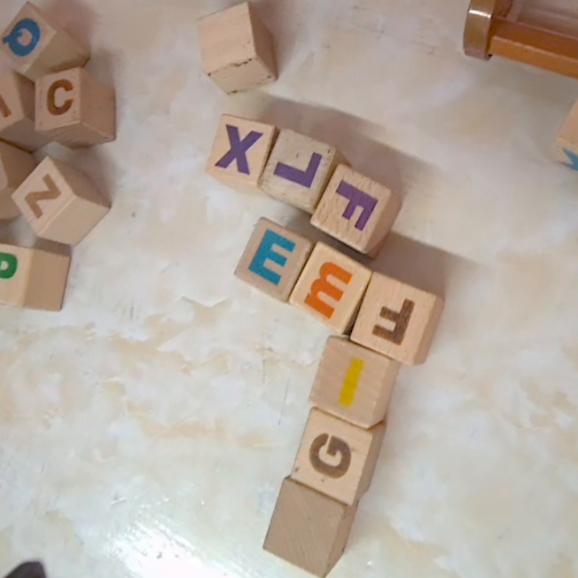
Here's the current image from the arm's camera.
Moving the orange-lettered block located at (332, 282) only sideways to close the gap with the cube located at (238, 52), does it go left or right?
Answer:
left
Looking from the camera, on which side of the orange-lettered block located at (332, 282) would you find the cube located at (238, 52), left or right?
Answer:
left
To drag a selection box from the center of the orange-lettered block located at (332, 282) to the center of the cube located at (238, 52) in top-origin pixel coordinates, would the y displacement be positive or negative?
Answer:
negative
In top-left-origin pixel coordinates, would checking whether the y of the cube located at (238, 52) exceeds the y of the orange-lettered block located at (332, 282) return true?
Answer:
no
